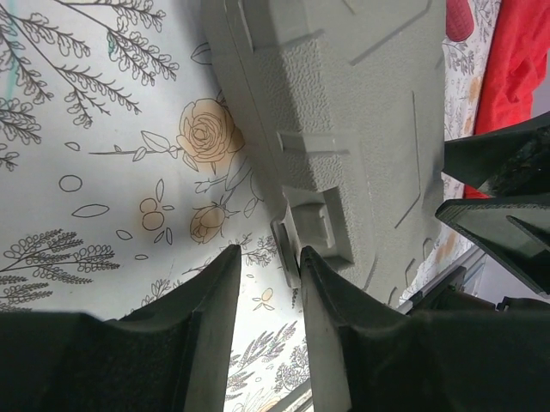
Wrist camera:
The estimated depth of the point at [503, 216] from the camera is 0.18 m.
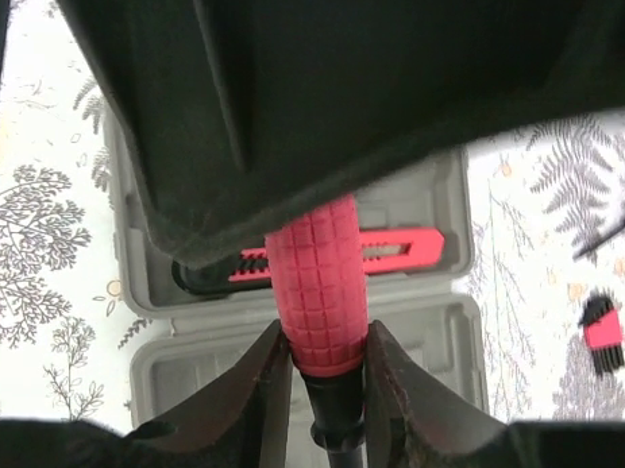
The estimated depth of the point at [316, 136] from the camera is 0.07 m.
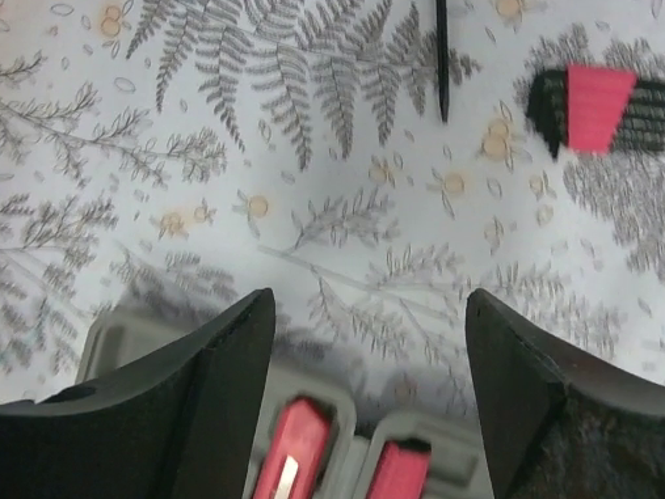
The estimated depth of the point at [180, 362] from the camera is 0.09 m.
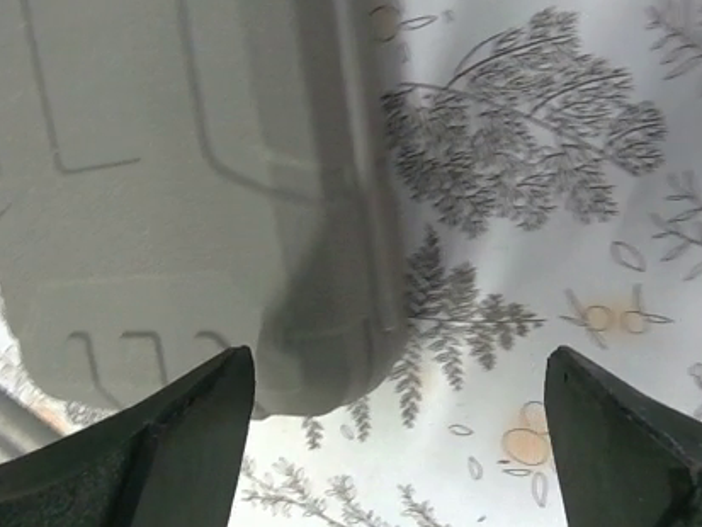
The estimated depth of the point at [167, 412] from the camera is 0.10 m.
